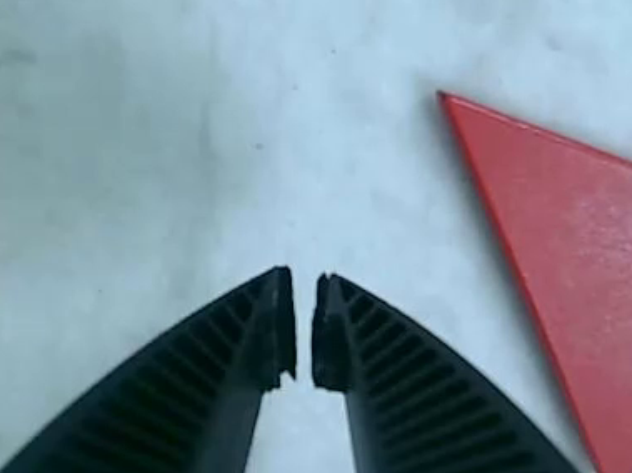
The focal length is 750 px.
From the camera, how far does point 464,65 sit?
141mm

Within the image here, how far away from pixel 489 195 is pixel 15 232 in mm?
94

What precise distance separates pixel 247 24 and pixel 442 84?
0.039m

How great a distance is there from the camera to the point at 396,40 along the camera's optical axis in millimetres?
140

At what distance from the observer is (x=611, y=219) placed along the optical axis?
14.3cm

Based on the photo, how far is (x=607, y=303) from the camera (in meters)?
0.148

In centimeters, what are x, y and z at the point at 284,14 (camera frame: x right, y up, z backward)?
(-0.6, 4.2, -13.9)

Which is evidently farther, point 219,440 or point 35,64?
point 35,64

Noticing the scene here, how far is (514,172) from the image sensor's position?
5.51 inches

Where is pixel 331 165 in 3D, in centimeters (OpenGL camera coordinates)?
(0.3, 1.4, -14.8)

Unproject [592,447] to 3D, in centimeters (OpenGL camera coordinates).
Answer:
(5.7, -4.3, -15.8)

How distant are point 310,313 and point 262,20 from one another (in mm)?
60

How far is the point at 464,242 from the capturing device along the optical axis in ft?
0.499

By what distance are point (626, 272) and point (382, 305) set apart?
5.7 centimetres

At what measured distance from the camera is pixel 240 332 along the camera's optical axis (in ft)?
0.375

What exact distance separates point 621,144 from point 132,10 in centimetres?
9.7

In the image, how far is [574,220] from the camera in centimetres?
14.3

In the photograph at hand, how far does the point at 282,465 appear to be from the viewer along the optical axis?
0.169 m

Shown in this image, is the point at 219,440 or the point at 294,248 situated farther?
the point at 294,248

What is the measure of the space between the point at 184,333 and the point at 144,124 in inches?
2.04
